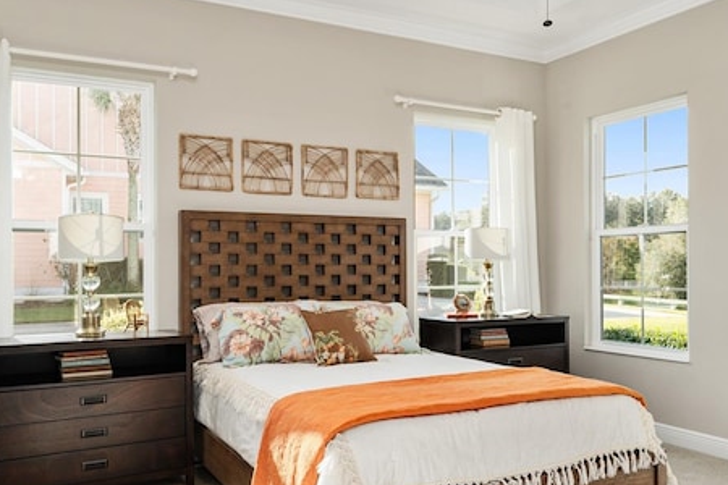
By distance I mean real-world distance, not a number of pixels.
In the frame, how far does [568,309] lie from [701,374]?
3.71ft

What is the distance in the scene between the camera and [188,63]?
13.4ft

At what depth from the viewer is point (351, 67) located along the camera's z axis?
4.62 meters

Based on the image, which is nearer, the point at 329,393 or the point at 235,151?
the point at 329,393

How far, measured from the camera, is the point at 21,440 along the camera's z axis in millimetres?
3072

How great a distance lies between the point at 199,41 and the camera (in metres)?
4.14

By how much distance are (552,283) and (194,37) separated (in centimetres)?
314

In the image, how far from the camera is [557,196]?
5.28 m

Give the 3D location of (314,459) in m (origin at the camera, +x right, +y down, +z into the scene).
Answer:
(-0.16, 0.70, 2.15)

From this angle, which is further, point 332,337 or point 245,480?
point 332,337

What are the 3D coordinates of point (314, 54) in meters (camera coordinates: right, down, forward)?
(-0.32, -1.22, 4.49)

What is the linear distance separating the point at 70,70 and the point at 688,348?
159 inches

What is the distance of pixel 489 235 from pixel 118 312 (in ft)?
7.96

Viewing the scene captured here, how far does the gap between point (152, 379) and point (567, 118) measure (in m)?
3.59

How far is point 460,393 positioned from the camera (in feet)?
8.53

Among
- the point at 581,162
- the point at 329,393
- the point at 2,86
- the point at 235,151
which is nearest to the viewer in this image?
the point at 329,393

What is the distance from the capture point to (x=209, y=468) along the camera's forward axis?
11.5 feet

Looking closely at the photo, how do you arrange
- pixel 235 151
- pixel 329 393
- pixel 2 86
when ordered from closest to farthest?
1. pixel 329 393
2. pixel 2 86
3. pixel 235 151

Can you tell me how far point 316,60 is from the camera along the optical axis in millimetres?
4496

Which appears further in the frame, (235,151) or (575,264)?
(575,264)

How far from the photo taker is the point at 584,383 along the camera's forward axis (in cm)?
277

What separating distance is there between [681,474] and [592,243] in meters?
1.82

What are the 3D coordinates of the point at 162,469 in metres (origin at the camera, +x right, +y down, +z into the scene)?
(-1.01, 1.14, 3.36)
